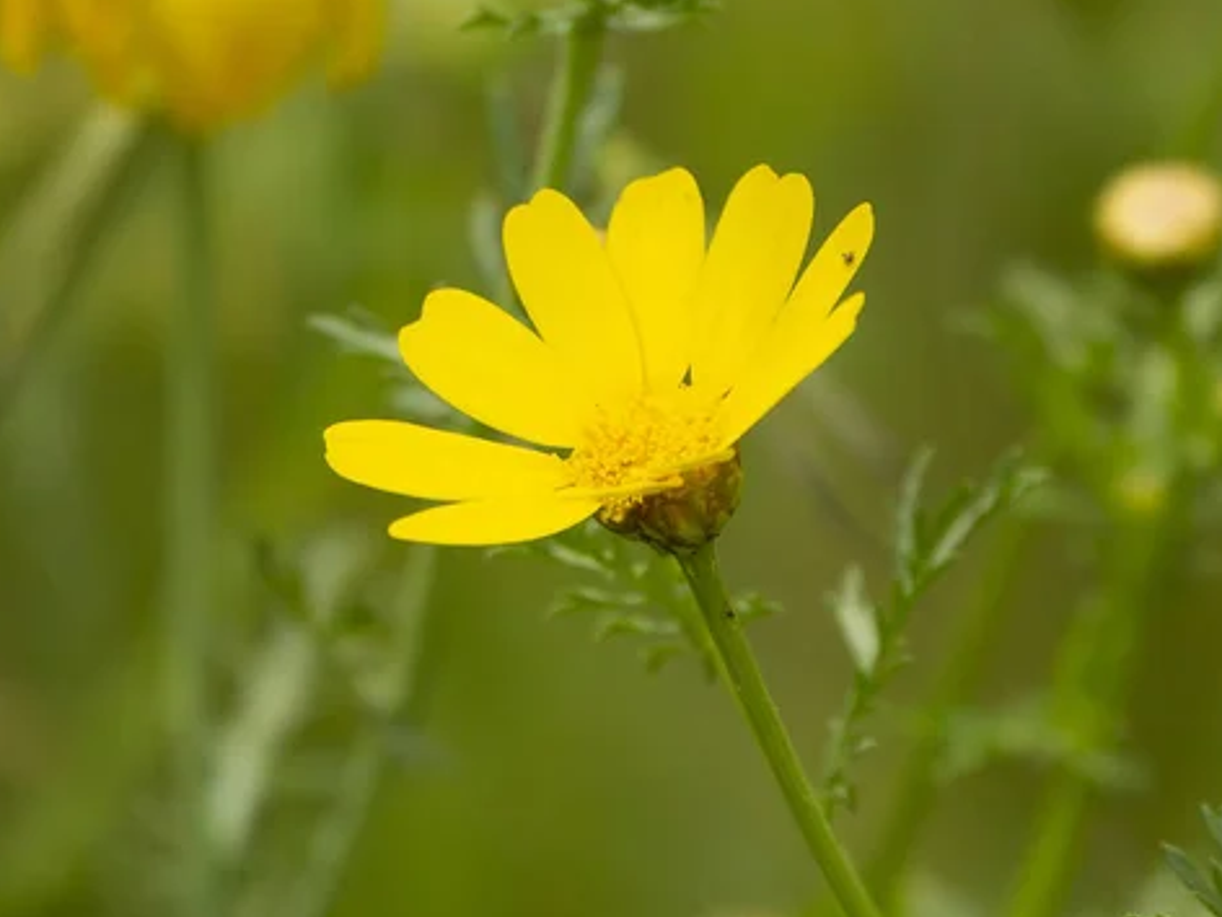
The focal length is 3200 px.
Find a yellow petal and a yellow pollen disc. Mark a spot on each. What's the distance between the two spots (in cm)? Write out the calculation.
Yellow petal: at (436, 462), depth: about 25.2 cm
Yellow pollen disc: at (645, 446), depth: about 25.5 cm
Offset in the image plane: about 1.7 cm
Depth offset = 25.5 - 25.2 = 0.3 cm
Total distance = sqrt(offset in the image plane^2 + depth offset^2) = sqrt(1.7^2 + 0.3^2) = 1.7 cm
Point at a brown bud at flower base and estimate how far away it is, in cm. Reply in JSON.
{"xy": [682, 509], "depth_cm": 24.3}
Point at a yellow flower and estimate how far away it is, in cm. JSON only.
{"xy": [614, 363], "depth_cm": 26.3}
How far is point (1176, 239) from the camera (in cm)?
35.2
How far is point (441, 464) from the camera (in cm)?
25.2
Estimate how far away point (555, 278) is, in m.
0.262
